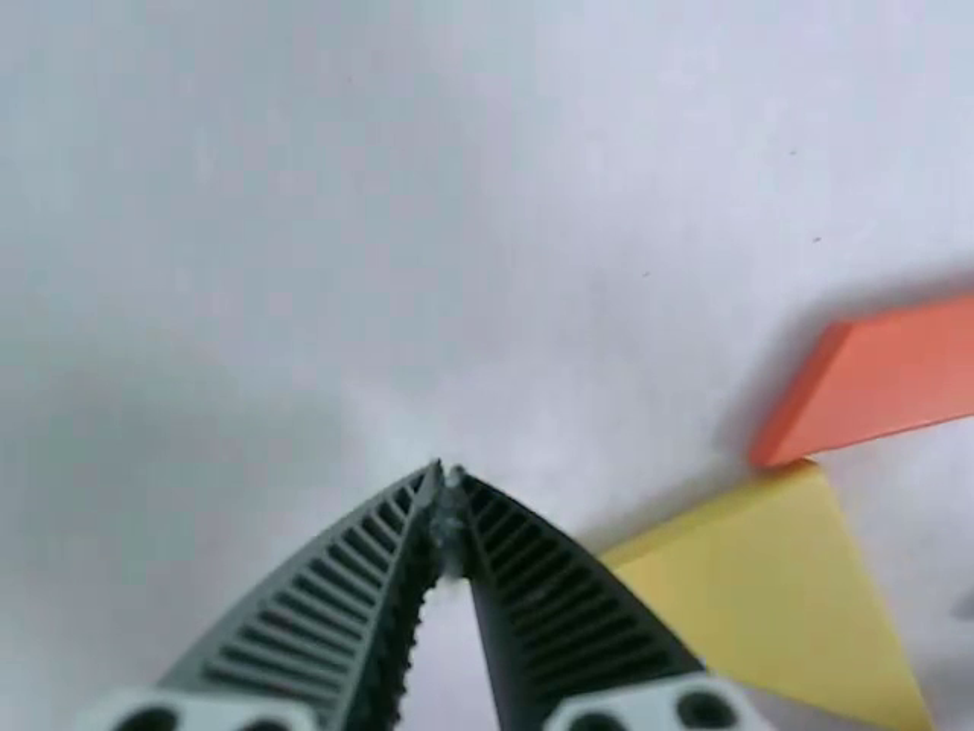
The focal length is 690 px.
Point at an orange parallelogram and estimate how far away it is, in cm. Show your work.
Pixel: (884, 379)
Edge pixels: (846, 316), (878, 437)
Size in the image = sqrt((878 - 846)^2 + (437 - 316)^2) = 125 px
Physical size: about 2.5 cm
Depth = focal length * physical size / size in the image = 690 * 2.5 / 125 = 13.8 cm
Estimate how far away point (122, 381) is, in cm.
14.1
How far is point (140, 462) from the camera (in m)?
0.142
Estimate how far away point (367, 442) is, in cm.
14.4
